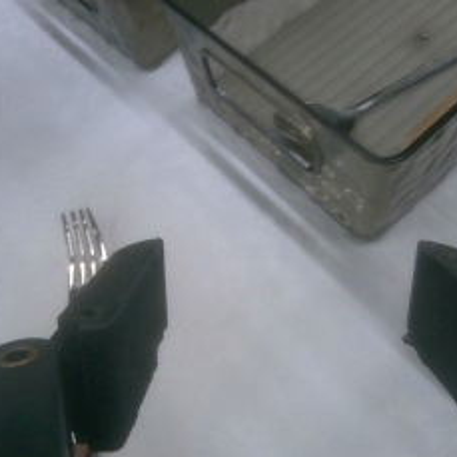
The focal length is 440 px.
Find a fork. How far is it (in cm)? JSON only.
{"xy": [82, 236], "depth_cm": 25.1}
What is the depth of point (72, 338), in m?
0.066
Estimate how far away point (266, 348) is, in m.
0.210
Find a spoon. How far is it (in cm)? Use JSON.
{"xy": [406, 82], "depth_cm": 25.8}
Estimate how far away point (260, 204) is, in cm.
24.3
